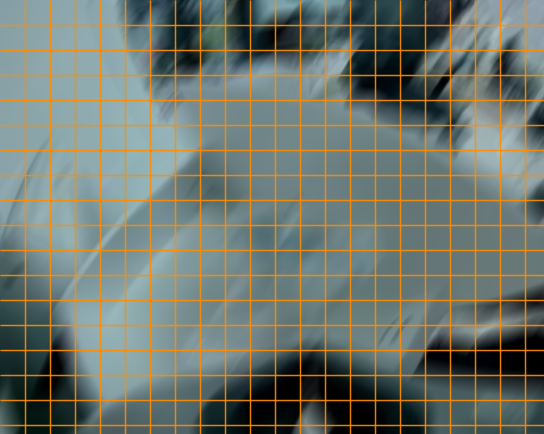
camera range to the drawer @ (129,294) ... 23 cm
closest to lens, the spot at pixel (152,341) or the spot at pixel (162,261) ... The spot at pixel (152,341)
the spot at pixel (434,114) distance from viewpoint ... 8 cm
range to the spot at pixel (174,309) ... 21 cm
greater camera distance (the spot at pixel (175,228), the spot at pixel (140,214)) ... The spot at pixel (175,228)
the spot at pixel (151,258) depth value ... 26 cm
